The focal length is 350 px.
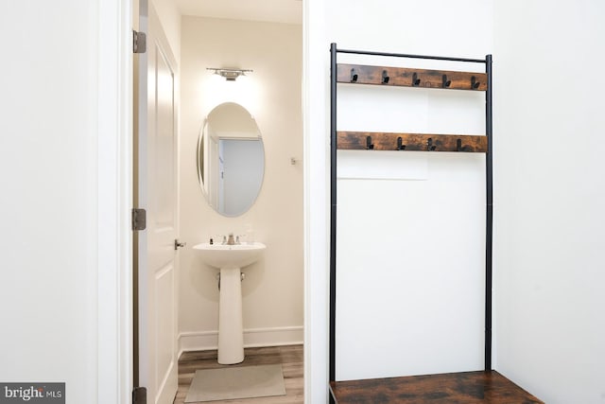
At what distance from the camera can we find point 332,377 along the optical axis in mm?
1389

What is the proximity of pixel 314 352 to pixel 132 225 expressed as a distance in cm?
92

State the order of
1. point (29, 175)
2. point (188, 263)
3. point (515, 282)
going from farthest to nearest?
point (188, 263) > point (515, 282) > point (29, 175)

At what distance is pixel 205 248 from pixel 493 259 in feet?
6.35

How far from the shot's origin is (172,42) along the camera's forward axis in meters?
2.53

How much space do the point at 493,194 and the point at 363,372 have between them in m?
0.96

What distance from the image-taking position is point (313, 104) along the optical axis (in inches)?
56.1

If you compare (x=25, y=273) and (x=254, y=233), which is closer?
(x=25, y=273)

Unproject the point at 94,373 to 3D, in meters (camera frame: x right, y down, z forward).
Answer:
(-0.75, 0.62, 1.27)

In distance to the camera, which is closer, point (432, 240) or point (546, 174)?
point (546, 174)

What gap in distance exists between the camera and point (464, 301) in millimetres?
1556

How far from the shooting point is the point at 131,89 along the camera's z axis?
1381 mm

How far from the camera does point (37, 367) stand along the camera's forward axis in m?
1.22

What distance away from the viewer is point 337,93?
1444 millimetres

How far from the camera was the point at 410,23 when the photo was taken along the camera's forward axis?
1.53 metres

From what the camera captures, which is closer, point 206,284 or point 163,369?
point 163,369

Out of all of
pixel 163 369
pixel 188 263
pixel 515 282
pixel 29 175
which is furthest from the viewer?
pixel 188 263

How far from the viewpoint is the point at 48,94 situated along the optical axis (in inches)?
48.2

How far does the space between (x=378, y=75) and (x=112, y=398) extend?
5.16 feet

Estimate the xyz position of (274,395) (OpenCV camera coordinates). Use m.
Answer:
(-0.18, 1.22, 2.24)

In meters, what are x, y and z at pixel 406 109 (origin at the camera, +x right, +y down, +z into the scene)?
(0.45, -0.40, 1.51)

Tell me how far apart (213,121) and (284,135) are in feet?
2.04

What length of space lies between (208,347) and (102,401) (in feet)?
5.95
